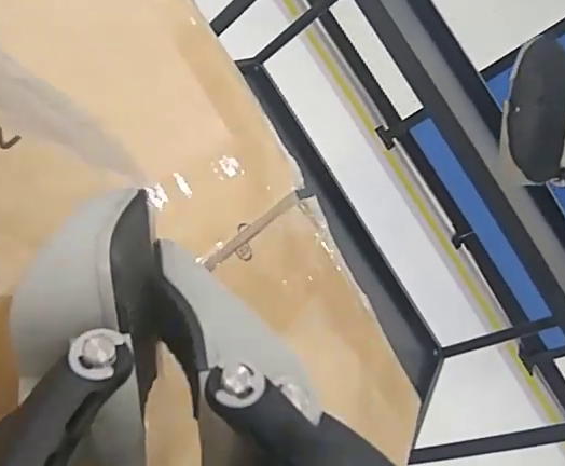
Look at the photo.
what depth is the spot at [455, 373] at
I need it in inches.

Maybe 95.9 inches.

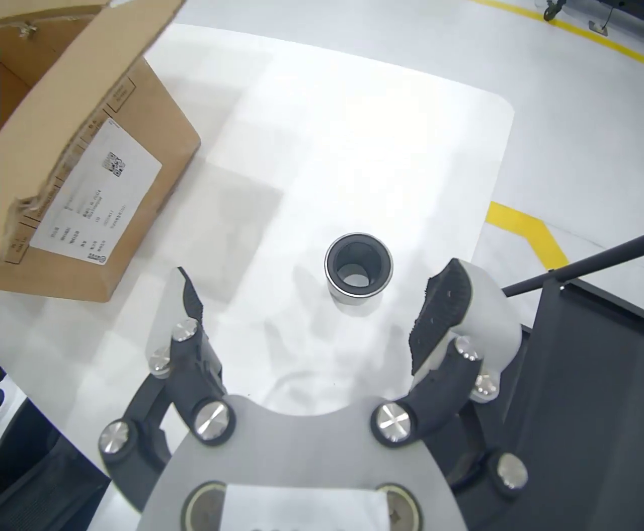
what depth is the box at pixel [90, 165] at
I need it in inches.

Maybe 8.0 inches.

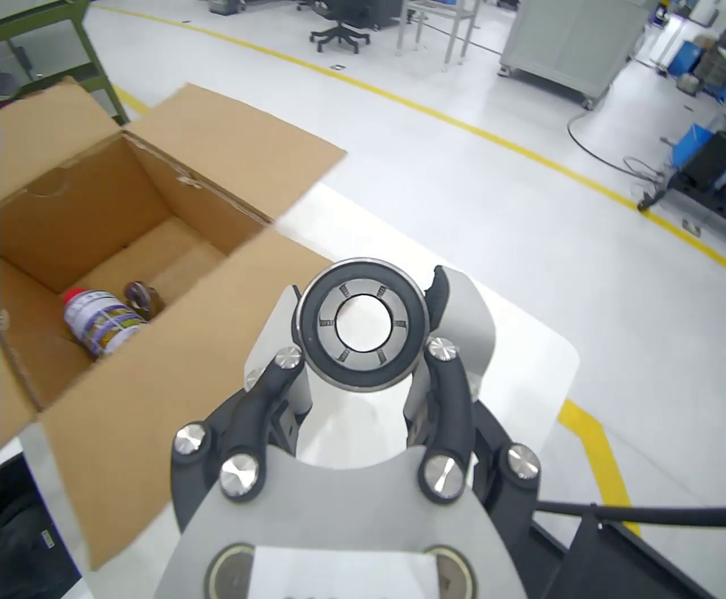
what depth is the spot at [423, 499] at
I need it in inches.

Maybe 2.1 inches.

